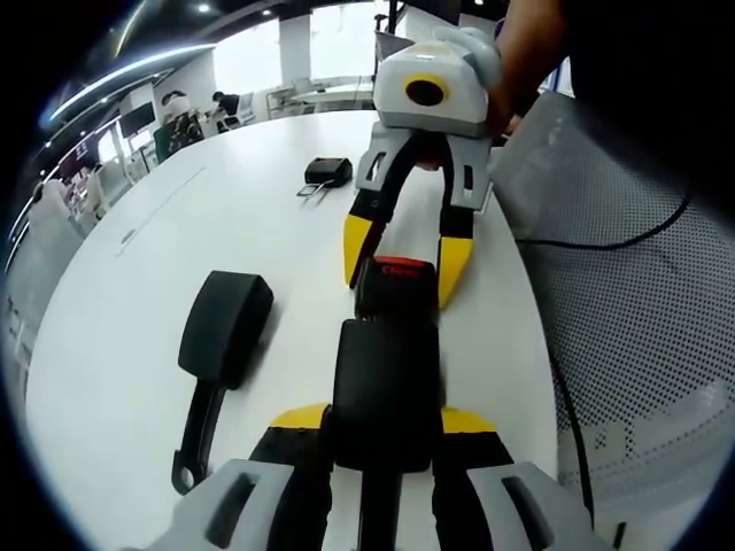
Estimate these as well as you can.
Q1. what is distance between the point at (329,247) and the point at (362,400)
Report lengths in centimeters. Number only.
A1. 13.9

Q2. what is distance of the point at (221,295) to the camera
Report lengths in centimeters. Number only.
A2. 13.1

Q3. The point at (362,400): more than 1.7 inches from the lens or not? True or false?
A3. true

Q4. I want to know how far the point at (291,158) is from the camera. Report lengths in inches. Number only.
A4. 13.3

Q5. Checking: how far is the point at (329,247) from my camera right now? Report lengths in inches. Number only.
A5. 8.0

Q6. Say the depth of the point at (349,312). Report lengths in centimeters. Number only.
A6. 16.3

